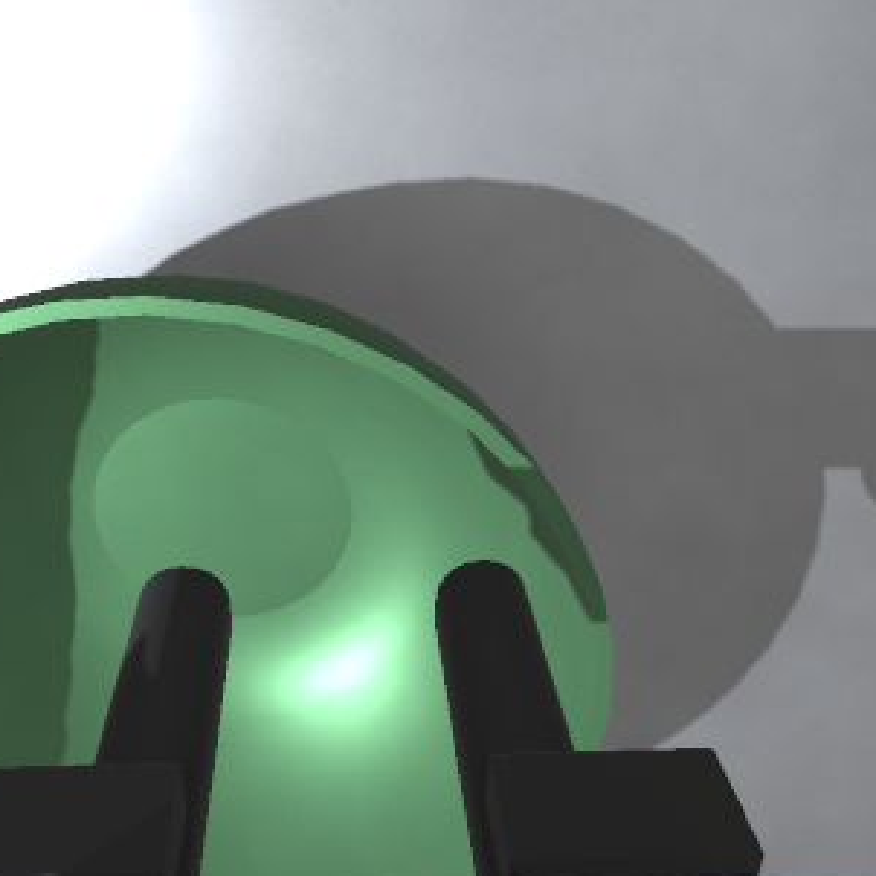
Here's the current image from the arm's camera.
Q: how far left-right is the bowl at x=105, y=477 relative to the hand
(Unit: centimeters) A rough figure will do.
A: left 5
Q: how far till the fingertips are even with the bowl at x=105, y=477
(Unit: centimeters) A rough figure will do. Leave out the unit.
A: 8
